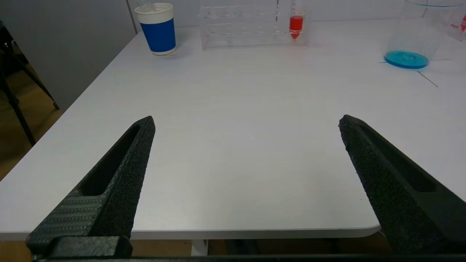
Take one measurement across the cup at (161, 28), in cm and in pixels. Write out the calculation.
Physical span ≈ 6.5 cm
Edge pixels: (143, 30), (174, 27)
Apparent span = √((174 − 143)² + (30 − 27)²) = 31 px
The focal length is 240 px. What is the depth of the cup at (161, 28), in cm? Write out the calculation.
Depth = focal length × physical span ÷ apparent span = 240 × 6.5 ÷ 31 = 50.3 cm
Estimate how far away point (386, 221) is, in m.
0.085
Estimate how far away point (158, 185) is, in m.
0.257
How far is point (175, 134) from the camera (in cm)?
32.0
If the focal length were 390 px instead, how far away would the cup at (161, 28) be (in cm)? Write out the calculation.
Depth = focal length × physical span ÷ apparent span = 390 × 6.5 ÷ 31 = 81.8 cm
